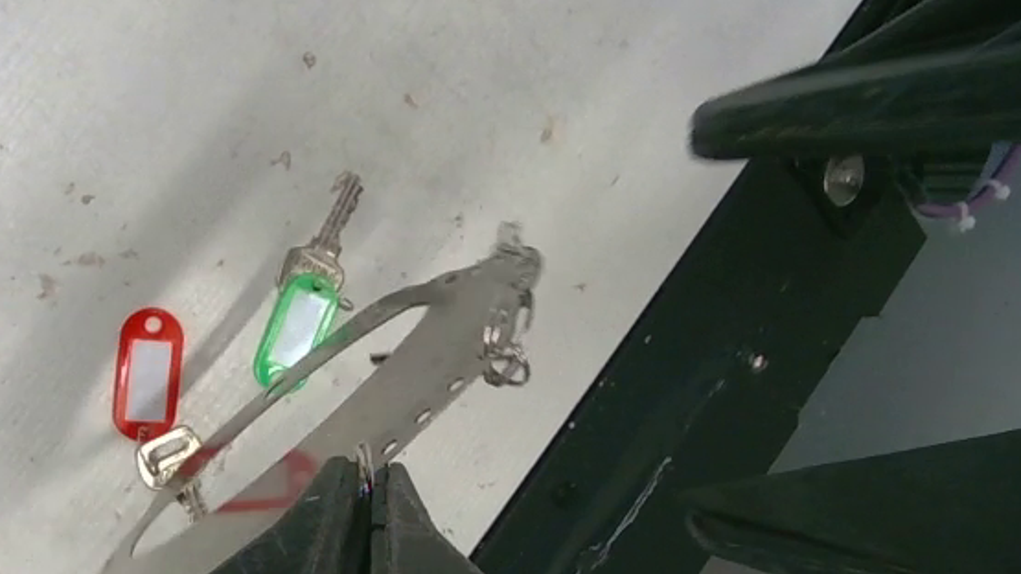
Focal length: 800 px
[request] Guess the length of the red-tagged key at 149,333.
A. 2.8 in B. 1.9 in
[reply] B
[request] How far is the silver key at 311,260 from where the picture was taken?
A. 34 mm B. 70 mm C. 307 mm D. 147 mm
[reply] C
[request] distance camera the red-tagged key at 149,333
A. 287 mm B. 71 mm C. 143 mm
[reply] A
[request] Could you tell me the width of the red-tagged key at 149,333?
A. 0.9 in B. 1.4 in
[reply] A
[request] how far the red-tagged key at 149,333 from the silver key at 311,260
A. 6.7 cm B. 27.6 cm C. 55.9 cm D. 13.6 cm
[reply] A
